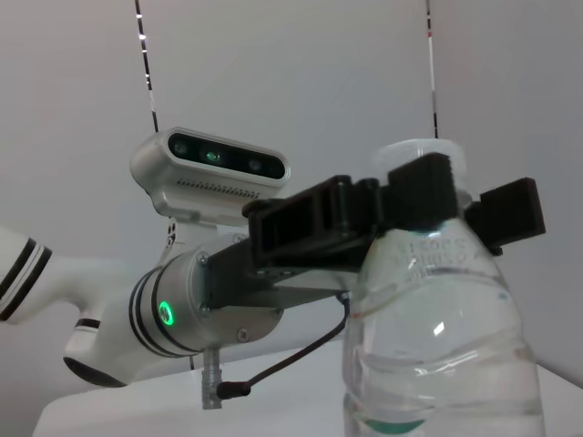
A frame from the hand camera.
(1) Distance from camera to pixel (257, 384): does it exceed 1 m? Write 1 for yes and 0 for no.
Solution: 0
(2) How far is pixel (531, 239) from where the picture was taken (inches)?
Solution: approx. 26.2 in
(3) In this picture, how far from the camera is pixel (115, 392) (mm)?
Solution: approx. 721 mm
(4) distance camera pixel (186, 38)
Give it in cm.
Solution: approx. 72.7 cm
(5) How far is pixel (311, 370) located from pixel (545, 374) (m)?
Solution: approx. 0.280 m
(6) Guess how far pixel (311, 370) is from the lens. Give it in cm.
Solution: approx. 72.3 cm
